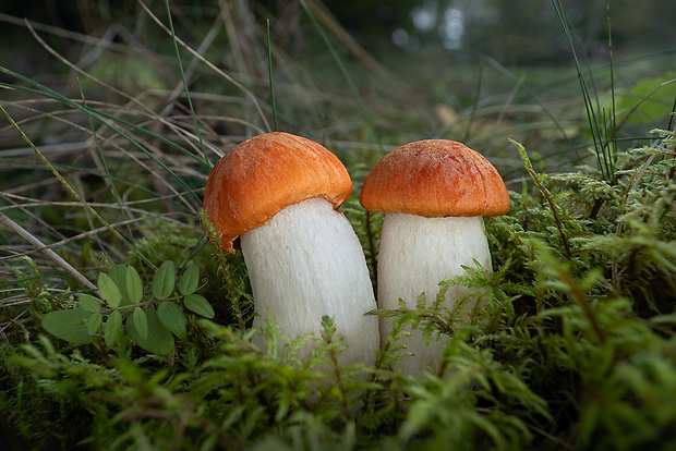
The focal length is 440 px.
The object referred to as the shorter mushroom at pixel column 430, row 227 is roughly 8.5cm long.
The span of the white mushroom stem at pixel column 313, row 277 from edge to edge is 4.6cm.
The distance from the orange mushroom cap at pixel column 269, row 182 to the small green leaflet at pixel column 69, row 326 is 7.9cm.
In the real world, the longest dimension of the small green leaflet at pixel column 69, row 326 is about 1.7cm.
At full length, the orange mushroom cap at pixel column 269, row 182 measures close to 4.8cm.
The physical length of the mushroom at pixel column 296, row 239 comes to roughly 8.8cm.
